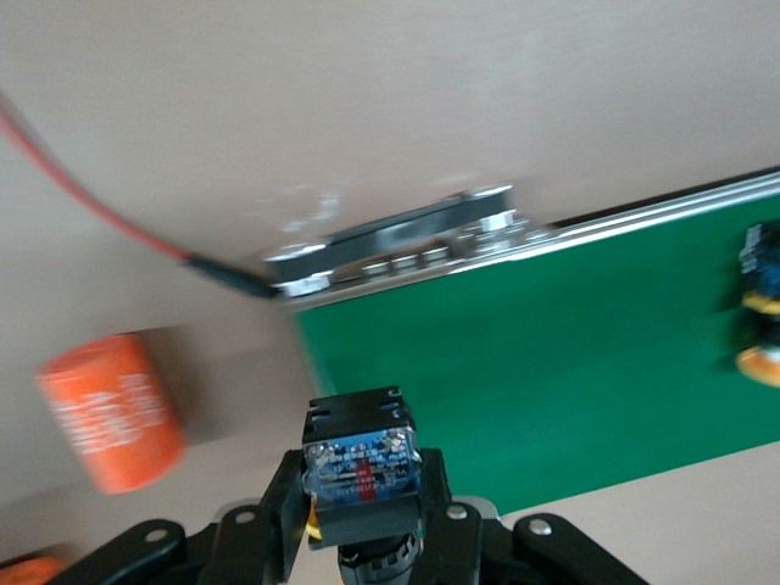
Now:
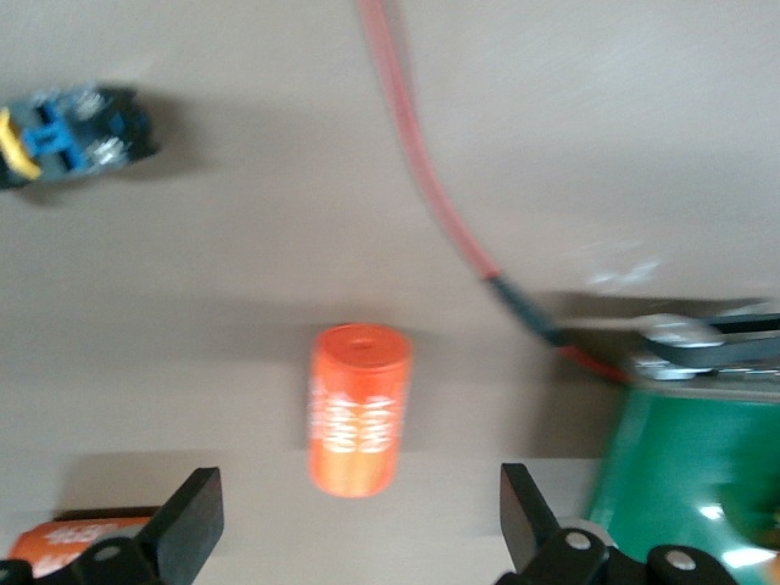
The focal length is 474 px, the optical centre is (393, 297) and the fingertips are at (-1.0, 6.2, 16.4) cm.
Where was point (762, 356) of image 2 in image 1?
[386, 249]
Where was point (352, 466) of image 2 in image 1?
[109, 462]
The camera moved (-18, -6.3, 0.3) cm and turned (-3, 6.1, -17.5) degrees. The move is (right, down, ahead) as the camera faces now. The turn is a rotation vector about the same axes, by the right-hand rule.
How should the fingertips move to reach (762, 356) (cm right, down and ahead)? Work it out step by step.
In image 1: (386, 249)
Lens distortion: small
Corrected for the turn = (386, 249) rotated by (3, -6.1, 17.5) degrees = (355, 216)
Parallax in x = 355 - 762 = -407 px
Pixels from centre = 355 - 393 = -38 px
Depth = (focal length * move right - pixels from centre * move ahead) / parallax = (474 * (-18) - (-38) * 0.3) / (-407) = (-8532 - (-11.4)) / (-407) = -8520.6 / (-407) = 20.9 cm
Right of the camera ~ 16.5 cm
Down from the camera ~ 2.6 cm
From the fingertips = (right, down, depth) - fingertips = (16.5, 2.6, 20.9) - (-1.0, 6.2, 16.4) = (17.5, -3.6, 4.5) cm
Is that point where the fingertips would close? no
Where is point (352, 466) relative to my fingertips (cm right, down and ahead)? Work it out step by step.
In image 1: (109, 462)
Lens distortion: small
Corrected for the turn = (109, 462) rotated by (3, -6.1, 17.5) degrees = (4, 340)
Parallax in x = 4 - 352 = -348 px
Pixels from centre = 4 - 393 = -389 px
Depth = (focal length * move right - pixels from centre * move ahead) / parallax = (474 * (-18) - (-389) * 0.3) / (-348) = (-8532 - (-116.7)) / (-348) = -8415.3 / (-348) = 24.2 cm
Right of the camera = (x - centre x) * depth / focal length = (352 - 393) * 24.2 / 474 = -2.1 cm
Down from the camera = (y - centre y) * depth / focal length = (466 - 297) * 24.2 / 474 = 8.6 cm
From the fingertips = (right, down, depth) - fingertips = (-2.1, 8.6, 24.2) - (-1.0, 6.2, 16.4) = (-1.1, 2.4, 7.8) cm
Is that point where the fingertips would close? no
